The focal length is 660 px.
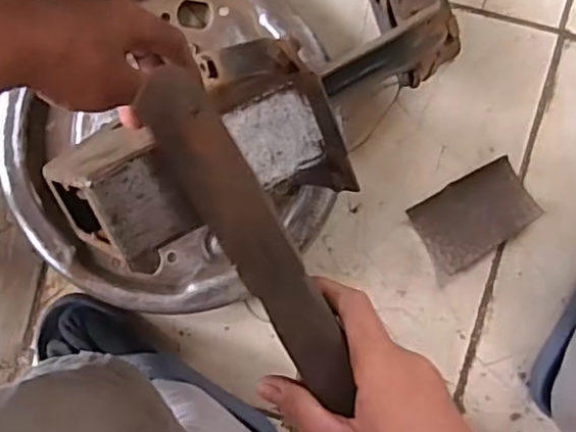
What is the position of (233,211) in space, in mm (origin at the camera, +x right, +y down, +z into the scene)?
(-26, -2, 317)

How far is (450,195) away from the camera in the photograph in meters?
0.598

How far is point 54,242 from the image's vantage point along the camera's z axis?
0.574 meters

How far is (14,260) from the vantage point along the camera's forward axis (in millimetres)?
631

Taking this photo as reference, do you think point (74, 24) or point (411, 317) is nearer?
point (74, 24)

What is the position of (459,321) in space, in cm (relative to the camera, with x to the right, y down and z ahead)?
(16.0, 9.8, 61.8)

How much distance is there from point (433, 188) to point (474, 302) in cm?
11.5

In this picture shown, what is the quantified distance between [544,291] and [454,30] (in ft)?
0.826

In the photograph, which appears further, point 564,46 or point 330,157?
point 564,46

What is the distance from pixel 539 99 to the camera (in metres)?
0.598

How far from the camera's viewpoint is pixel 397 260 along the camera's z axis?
611 mm

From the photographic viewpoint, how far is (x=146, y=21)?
1.171 ft

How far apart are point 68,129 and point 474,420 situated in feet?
1.526

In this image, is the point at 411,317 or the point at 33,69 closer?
the point at 33,69

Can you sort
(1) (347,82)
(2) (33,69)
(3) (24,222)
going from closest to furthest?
(2) (33,69), (1) (347,82), (3) (24,222)

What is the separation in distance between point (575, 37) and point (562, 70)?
1.26 inches

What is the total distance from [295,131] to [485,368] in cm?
35.7

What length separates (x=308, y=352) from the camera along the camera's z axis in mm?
340

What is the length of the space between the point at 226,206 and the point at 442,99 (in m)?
0.344

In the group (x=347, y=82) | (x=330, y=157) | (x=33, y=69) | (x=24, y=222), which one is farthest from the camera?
(x=24, y=222)

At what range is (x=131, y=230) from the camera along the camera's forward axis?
35.8 cm

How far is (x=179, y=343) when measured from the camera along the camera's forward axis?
0.631 meters

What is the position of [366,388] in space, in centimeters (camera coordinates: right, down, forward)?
(3.9, 8.6, 32.6)
